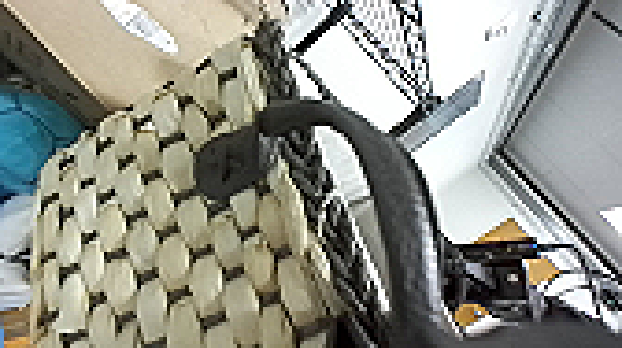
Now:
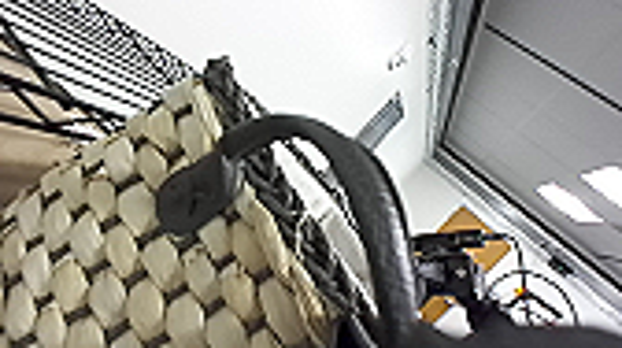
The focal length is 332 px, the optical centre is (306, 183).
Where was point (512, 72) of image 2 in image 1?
[608, 74]
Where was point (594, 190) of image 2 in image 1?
out of view
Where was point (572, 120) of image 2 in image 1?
out of view
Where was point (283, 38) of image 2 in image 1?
out of view
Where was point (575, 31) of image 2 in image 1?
out of view
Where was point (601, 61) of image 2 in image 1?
out of view
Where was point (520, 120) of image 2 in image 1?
[603, 131]
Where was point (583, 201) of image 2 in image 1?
out of view
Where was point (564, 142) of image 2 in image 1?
out of view
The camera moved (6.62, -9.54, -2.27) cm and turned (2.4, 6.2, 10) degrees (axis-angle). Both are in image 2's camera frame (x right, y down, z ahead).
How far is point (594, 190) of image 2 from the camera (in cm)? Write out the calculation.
Match in image 1: out of view, so can't triangulate
Depth by eye ≈ 229.8 cm
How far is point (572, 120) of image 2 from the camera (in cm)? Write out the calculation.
Match in image 1: out of view, so can't triangulate
Depth by eye ≈ 192.4 cm
